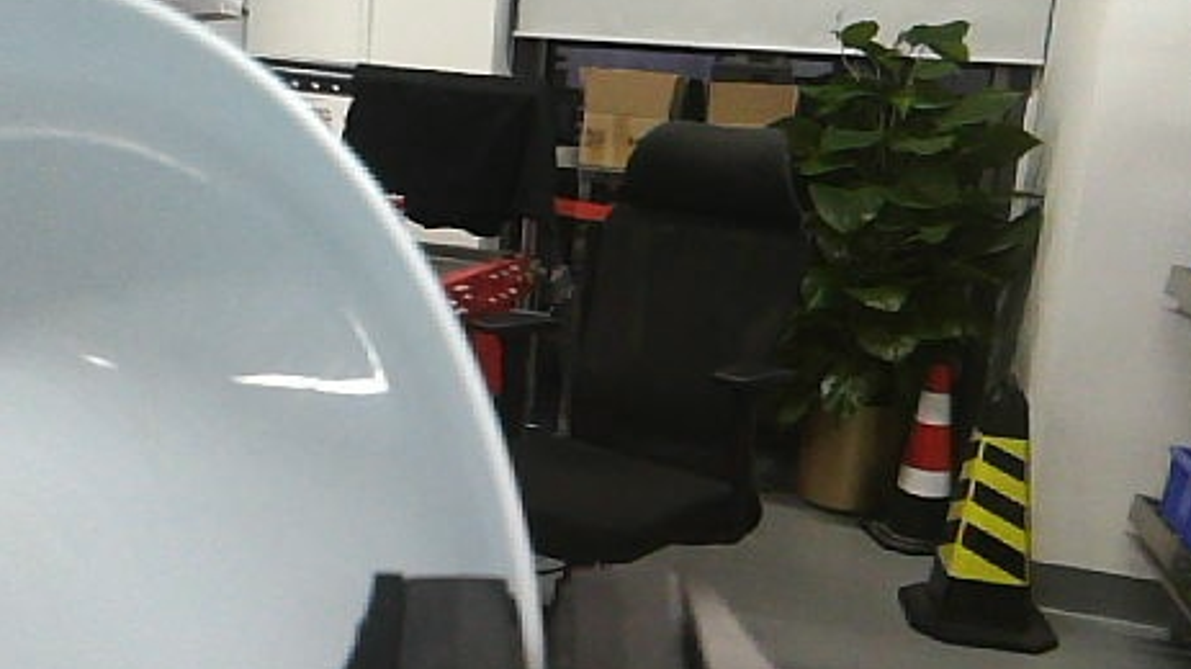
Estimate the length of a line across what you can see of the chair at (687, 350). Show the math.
True span: about 43.1 cm
Edge pixels: (573, 329), (783, 368)
Span in pixels = sqrt((783 - 573)^2 + (368 - 329)^2) = 214 px
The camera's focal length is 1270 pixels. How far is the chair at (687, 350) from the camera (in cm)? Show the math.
Distance from the camera = focal length * true span / span in pixels = 1270 * 43.1 / 214 = 255.8 cm
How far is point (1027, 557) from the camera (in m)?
2.696
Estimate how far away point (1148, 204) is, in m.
2.672
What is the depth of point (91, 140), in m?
0.163
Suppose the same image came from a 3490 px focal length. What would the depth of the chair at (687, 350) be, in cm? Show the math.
Distance from the camera = focal length * true span / span in pixels = 3490 * 43.1 / 214 = 702.9 cm
